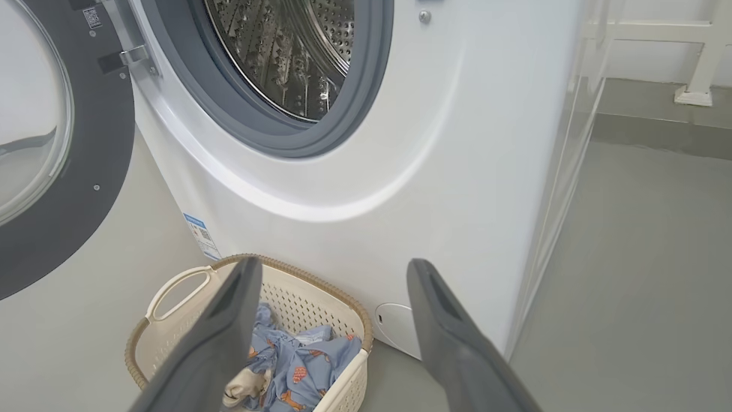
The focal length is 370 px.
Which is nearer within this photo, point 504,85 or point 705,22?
point 504,85

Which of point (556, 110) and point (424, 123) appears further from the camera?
point (424, 123)

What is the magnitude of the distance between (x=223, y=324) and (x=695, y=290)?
75.2 centimetres

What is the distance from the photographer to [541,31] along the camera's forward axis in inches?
9.27

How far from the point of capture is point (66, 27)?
1.325 ft

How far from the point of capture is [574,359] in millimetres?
520

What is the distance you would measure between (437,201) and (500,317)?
0.461 feet

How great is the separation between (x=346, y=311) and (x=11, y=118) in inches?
18.40

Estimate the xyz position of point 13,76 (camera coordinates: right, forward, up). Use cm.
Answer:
(-40.3, 38.3, 15.2)

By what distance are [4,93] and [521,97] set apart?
0.534m

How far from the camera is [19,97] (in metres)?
0.392

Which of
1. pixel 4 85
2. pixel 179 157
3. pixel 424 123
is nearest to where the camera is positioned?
pixel 424 123

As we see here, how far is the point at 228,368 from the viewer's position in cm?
7.6

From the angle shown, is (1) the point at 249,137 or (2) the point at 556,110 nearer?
(2) the point at 556,110

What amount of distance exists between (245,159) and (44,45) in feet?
0.853

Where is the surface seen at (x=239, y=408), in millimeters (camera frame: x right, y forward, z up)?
(-173, 466, -277)

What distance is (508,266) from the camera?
338 millimetres

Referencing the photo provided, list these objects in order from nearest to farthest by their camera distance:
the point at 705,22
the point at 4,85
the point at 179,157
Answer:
the point at 4,85
the point at 179,157
the point at 705,22

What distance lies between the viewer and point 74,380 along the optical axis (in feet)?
1.769

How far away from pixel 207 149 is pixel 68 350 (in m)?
0.468

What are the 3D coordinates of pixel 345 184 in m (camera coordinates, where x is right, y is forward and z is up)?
(-0.025, 0.416, 0.023)

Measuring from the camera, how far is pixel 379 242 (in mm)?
411

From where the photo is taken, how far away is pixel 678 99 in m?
0.958
